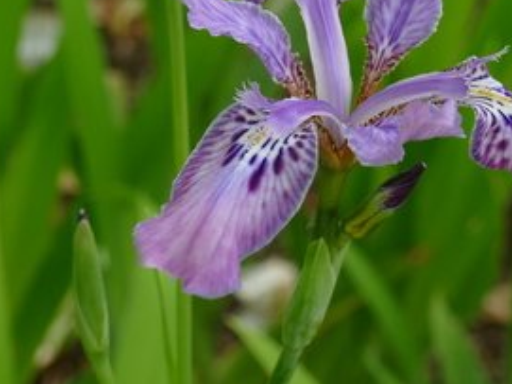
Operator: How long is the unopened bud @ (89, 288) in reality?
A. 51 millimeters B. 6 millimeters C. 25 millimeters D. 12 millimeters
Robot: C.
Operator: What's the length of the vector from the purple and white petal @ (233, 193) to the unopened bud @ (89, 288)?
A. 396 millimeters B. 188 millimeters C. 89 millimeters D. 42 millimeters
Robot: D.
